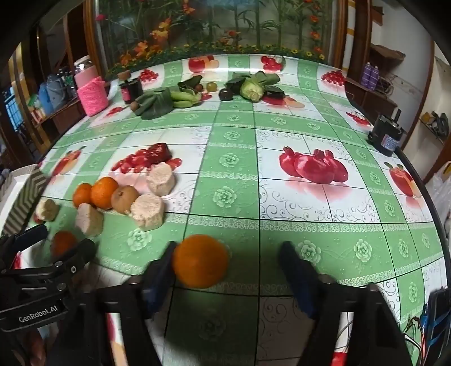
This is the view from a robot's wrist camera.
Question: Would the orange at (199, 258) go between two walls 1.9in apart?
Answer: yep

Question: distance from camera to the orange at (199, 258)? Measure in inches. Round it.
Answer: Its depth is about 4in.

